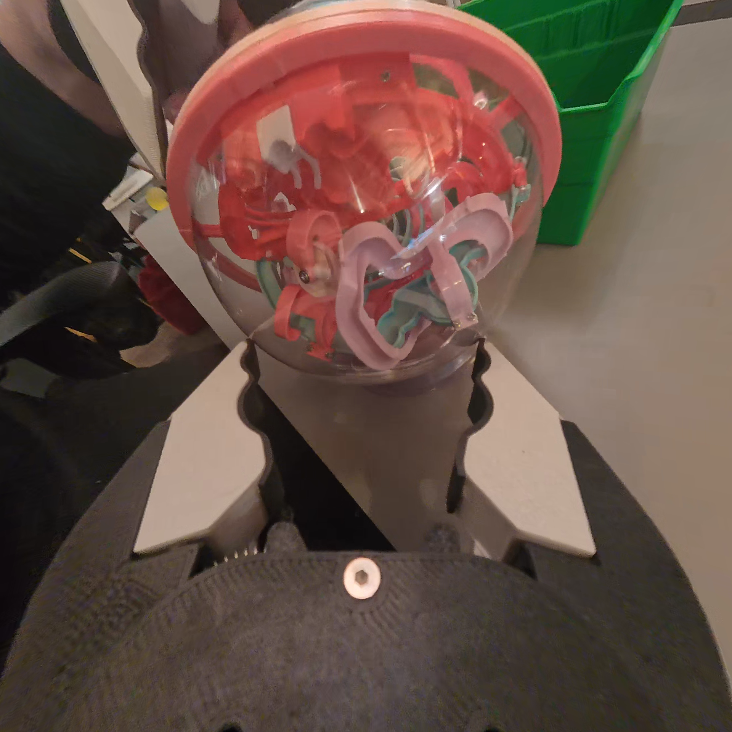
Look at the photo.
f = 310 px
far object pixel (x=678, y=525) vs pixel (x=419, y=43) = pixel (x=678, y=525)
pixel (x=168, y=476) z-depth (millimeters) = 69
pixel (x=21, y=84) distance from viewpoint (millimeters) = 196
